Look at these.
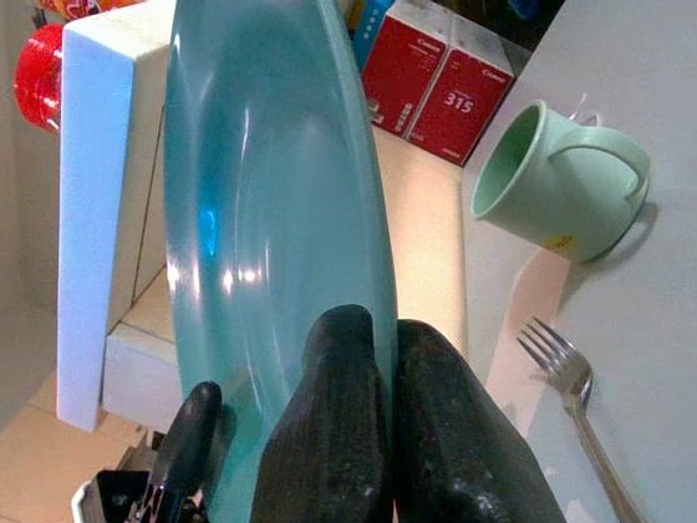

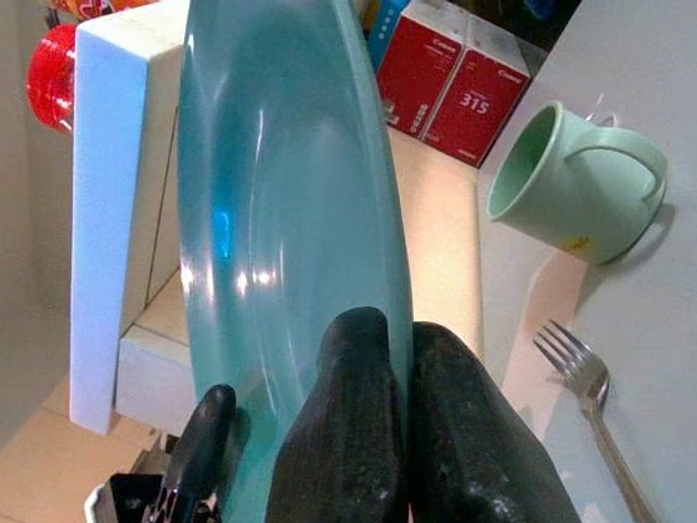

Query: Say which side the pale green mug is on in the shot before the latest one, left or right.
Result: right
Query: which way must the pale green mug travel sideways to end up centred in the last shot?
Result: left
